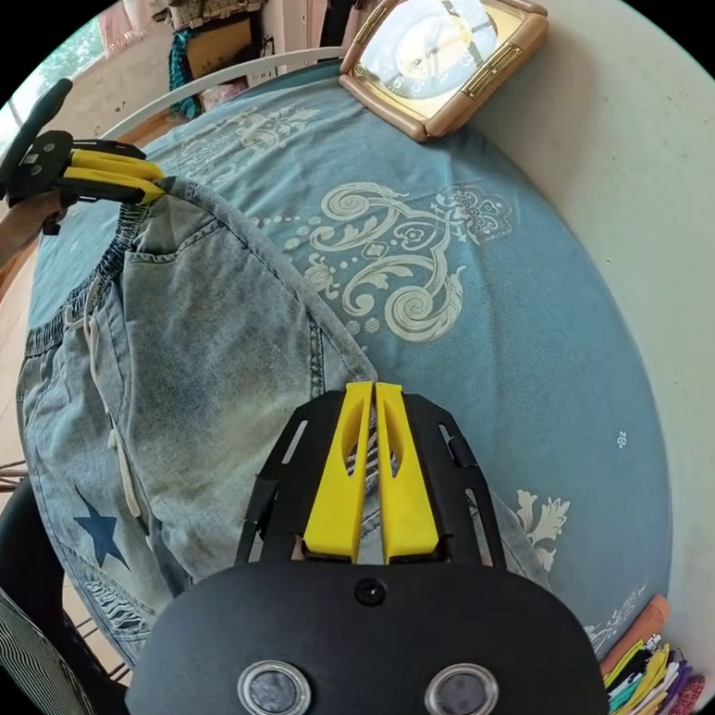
Looking through the camera, the jeans at (192, 329) is about 0.268 meters away.
A string stretched from the jeans at (192, 329) to the surface at (307, 300) would measure 0.138 meters.
The distance between the lens and the surface at (413, 376) is 0.277 meters.
